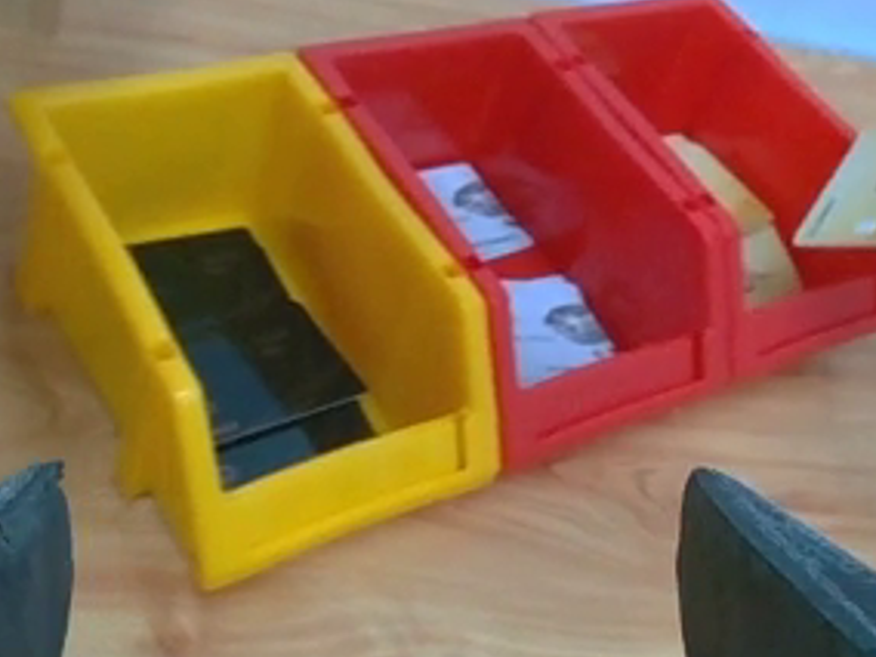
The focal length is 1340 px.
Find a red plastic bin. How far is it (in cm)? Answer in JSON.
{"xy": [464, 94], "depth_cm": 58.8}
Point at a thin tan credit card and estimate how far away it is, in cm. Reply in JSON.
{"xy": [874, 205], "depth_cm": 53.1}
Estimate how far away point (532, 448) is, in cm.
48.9
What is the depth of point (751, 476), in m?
0.554
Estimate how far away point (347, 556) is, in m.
0.474
